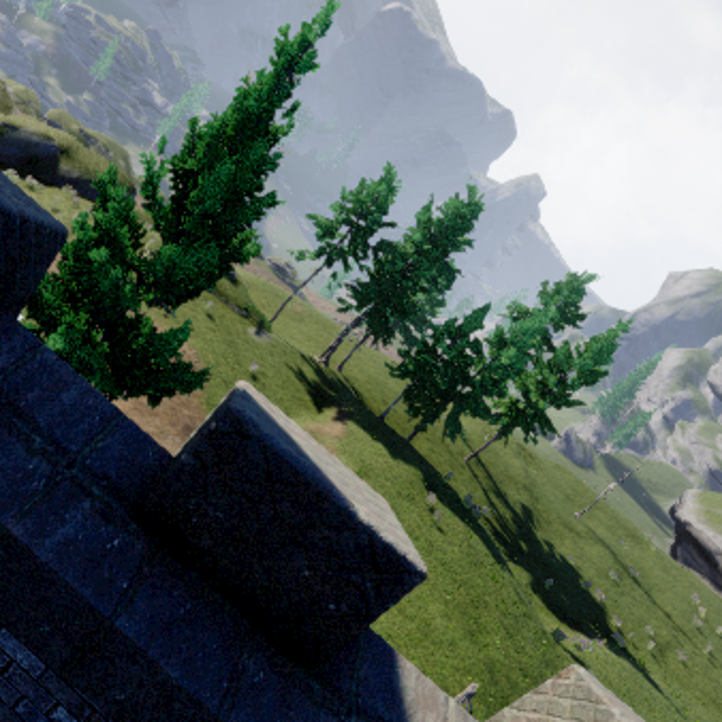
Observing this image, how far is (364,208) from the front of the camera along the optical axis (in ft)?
128

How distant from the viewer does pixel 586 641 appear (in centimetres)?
3762

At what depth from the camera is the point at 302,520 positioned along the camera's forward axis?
3.79 meters

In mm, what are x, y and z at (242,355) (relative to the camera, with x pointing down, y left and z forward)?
(-422, 6473, 35963)

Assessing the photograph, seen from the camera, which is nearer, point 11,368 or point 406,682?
point 11,368

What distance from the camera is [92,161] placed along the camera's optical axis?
4011 cm

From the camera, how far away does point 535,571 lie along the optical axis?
143ft

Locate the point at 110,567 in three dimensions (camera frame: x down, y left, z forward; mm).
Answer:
(1074, 1346, 3601)

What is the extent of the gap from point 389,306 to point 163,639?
36.3 m

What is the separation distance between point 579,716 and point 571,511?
5217 cm

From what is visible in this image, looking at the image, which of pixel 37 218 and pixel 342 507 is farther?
pixel 37 218

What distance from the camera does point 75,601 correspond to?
3.41 metres

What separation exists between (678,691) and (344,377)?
24809mm

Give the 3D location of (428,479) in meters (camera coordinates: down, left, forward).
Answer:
(5.64, -2.98, 36.39)

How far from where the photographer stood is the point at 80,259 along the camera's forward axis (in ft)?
31.6

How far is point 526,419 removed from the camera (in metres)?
44.3

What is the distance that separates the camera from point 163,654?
11.5ft

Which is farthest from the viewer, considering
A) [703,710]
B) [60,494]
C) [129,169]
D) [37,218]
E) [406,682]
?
[129,169]

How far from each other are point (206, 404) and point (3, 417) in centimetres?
2737

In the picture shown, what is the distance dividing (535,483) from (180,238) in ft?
154

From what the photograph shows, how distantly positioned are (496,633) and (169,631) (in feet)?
93.1

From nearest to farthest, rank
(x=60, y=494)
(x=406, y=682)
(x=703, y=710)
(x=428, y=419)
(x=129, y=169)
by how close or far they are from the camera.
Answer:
(x=60, y=494), (x=406, y=682), (x=428, y=419), (x=703, y=710), (x=129, y=169)

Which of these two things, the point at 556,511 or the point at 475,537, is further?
the point at 556,511
